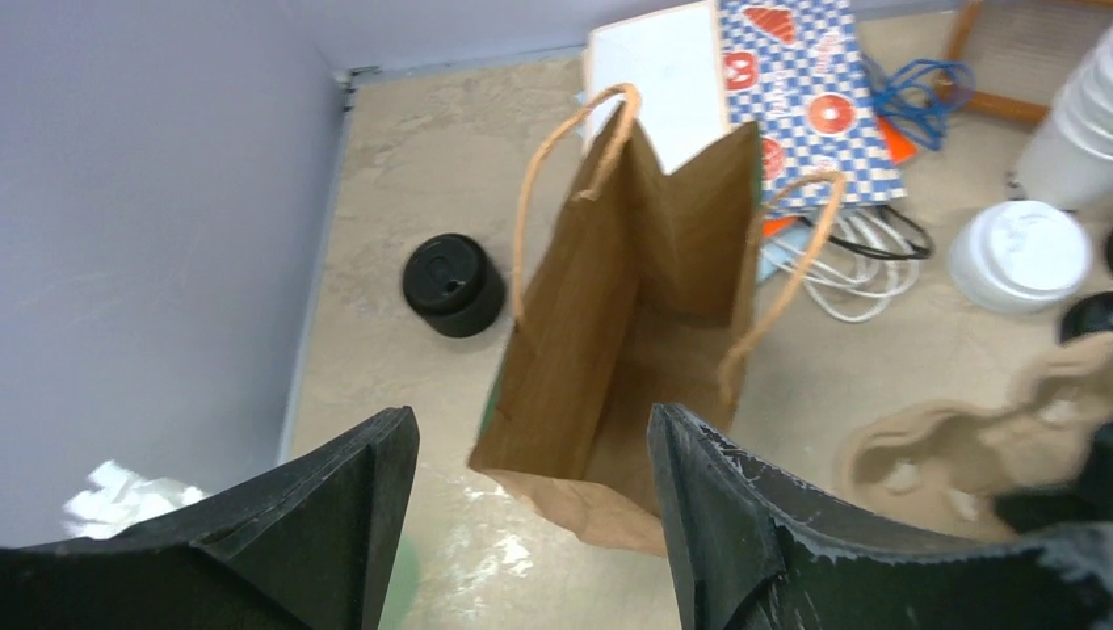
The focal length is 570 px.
In reality, the black lid at pixel (453, 288) is 9.8cm wide.
For the bag at pixel (554, 446) versus the white lid at pixel (1037, 243), closer to the camera is the bag.
